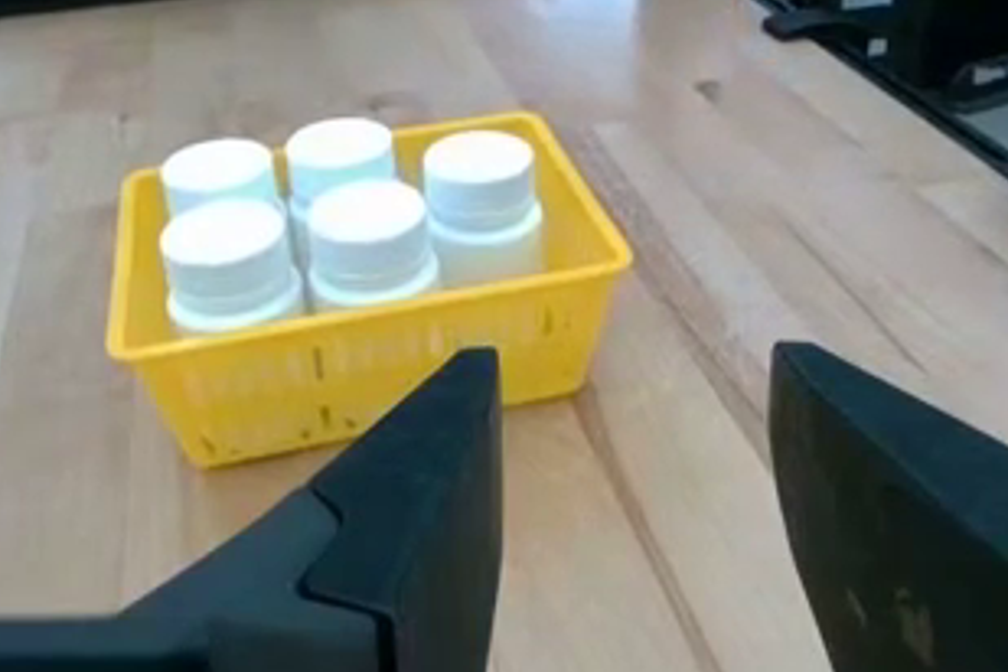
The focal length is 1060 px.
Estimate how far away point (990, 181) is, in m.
0.46
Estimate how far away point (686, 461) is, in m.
0.32
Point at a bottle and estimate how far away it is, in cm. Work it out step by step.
Pixel: (340, 216)
Opposite edges: (305, 253), (427, 232)
Apparent span = sqrt((427 - 305)^2 + (253 - 232)^2) = 124 px
Actual span: about 3.5 cm
Depth = focal length * actual span / apparent span = 1060 * 3.5 / 124 = 29.9 cm
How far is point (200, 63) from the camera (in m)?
0.59
